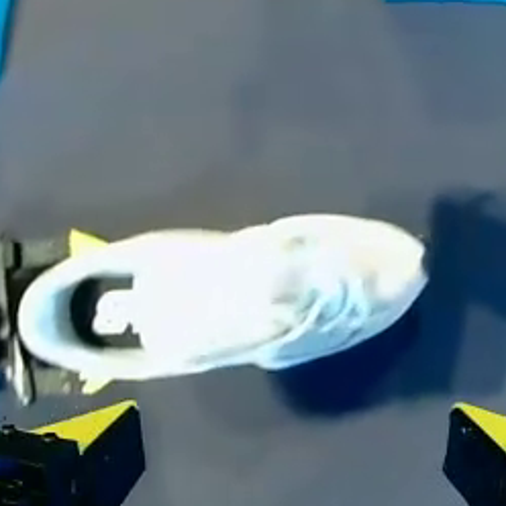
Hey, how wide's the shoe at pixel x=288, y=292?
8.2 centimetres

